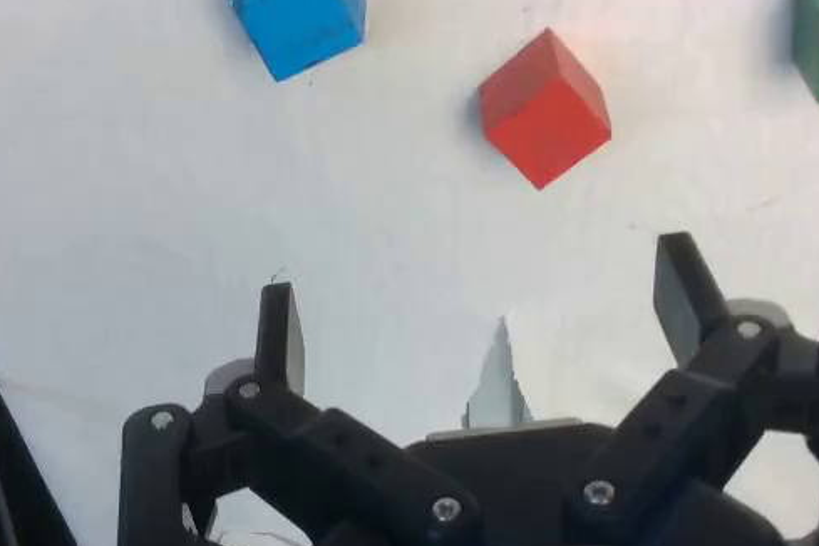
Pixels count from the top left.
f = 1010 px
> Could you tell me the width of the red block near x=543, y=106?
2.5 inches.
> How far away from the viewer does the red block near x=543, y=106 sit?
20.5 inches.
